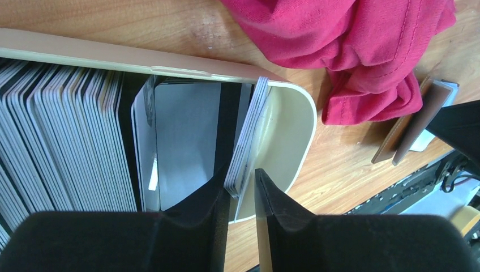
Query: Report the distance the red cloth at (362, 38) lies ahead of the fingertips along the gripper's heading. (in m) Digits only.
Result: 0.032
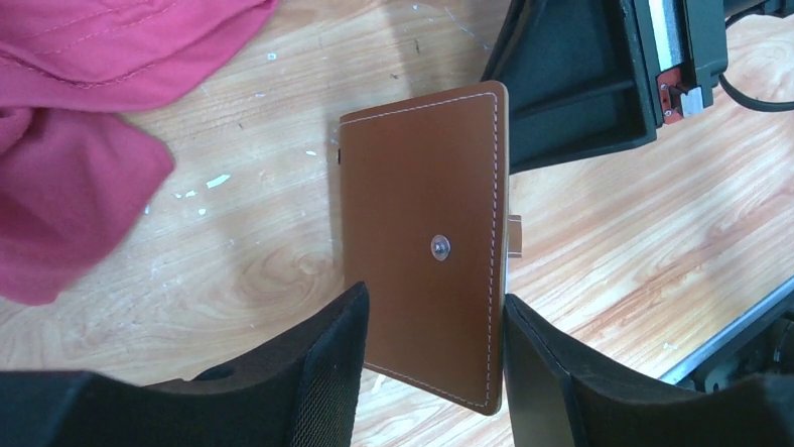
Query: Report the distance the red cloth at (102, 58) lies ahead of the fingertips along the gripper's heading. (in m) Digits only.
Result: 0.058
